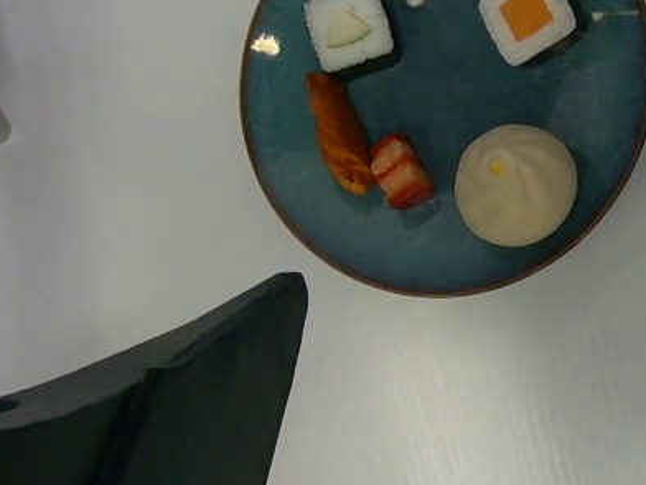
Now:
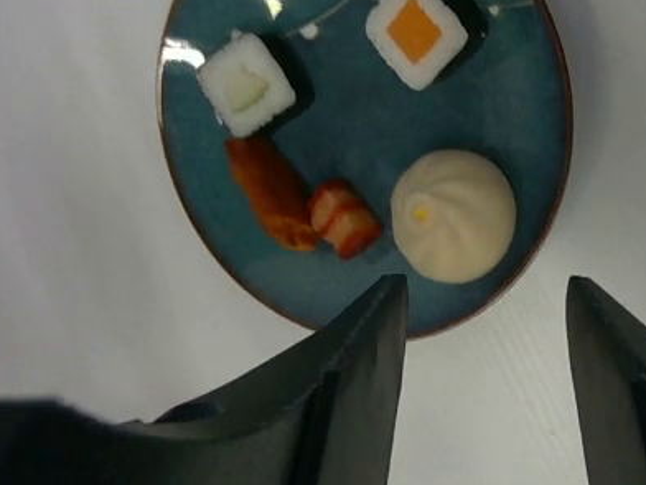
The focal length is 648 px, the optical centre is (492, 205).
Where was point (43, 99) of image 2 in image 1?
[113, 6]
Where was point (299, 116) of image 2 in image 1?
[379, 72]
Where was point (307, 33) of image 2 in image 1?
[411, 1]
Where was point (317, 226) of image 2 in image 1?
[376, 170]
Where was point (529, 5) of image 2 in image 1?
[634, 15]
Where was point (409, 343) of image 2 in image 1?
[423, 313]
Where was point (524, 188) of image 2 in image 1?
[587, 174]
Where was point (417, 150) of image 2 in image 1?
[490, 124]
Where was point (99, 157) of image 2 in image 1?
[152, 72]
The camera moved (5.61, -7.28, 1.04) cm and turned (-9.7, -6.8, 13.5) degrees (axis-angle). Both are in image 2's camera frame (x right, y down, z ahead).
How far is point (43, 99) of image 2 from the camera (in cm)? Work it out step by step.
In image 1: (113, 6)
Lens distortion: too large to triangulate
Depth ~ 39.1 cm
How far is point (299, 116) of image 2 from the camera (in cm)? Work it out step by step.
In image 1: (379, 72)
Lens distortion: small
Without the rotation = (379, 72) rotated by (9.7, 6.8, -13.5) degrees = (411, -21)
Disparity in y = -21 - 116 = -137 px
Pixels from centre = -21 - 205 = -226 px
Depth = (focal length * move down - pixels from centre * move ahead) / disparity = (648 * (-7.28) - (-226) * 1.04) / (-137) = (-4717.44 - (-235.04)) / (-137) = -4482.4 / (-137) = 32.7 cm
